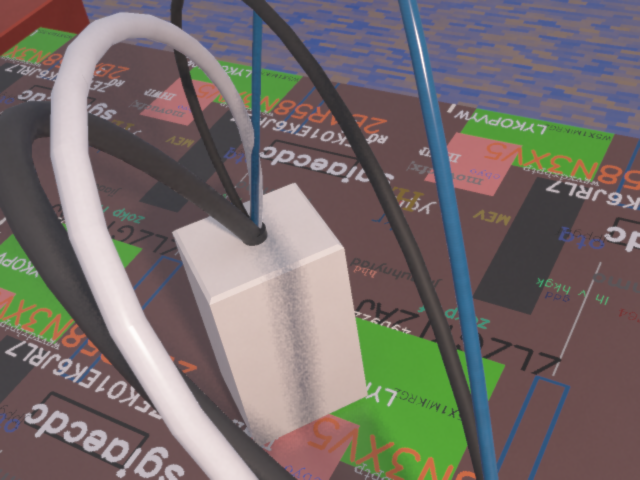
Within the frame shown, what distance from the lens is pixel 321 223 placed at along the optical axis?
0.402m

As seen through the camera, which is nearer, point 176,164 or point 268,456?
point 268,456

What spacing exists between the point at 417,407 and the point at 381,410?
0.020 m

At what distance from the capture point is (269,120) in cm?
68.3

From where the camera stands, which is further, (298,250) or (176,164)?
(298,250)

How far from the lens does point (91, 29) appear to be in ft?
0.561

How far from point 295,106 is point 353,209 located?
0.144 meters

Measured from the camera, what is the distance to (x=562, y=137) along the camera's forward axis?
615mm

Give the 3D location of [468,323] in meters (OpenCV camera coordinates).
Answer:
(0.034, 0.019, 0.193)

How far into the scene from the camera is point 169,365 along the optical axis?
132 mm

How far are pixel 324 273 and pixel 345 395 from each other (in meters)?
0.096

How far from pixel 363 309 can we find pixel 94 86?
0.382 metres

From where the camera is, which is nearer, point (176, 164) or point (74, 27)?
point (176, 164)

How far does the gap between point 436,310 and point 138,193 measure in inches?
17.57

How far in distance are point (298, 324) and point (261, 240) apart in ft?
0.151

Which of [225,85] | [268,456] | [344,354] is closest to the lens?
[268,456]

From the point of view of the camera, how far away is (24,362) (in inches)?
20.66

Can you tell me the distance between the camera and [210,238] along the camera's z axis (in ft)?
1.329

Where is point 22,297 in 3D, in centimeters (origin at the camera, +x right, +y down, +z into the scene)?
(-20.3, 3.9, 56.8)

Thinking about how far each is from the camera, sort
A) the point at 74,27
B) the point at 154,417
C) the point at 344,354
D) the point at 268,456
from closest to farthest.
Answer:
the point at 268,456 < the point at 344,354 < the point at 154,417 < the point at 74,27

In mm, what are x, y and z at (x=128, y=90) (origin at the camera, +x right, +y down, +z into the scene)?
(-171, -134, 747)

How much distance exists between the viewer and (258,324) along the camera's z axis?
39.6 centimetres

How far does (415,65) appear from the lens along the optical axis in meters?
0.174
